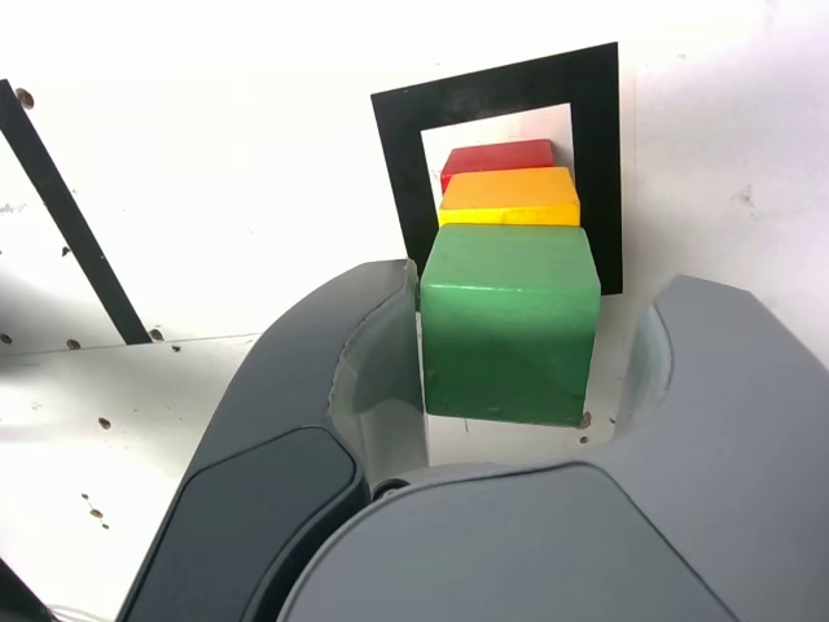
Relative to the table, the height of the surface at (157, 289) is 0 mm.
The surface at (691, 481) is 175 mm above the table.
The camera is 220 mm above the table.
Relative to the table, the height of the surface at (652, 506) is 179 mm.
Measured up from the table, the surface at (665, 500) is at 178 mm.
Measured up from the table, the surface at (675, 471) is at 174 mm.
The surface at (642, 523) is 182 mm above the table.
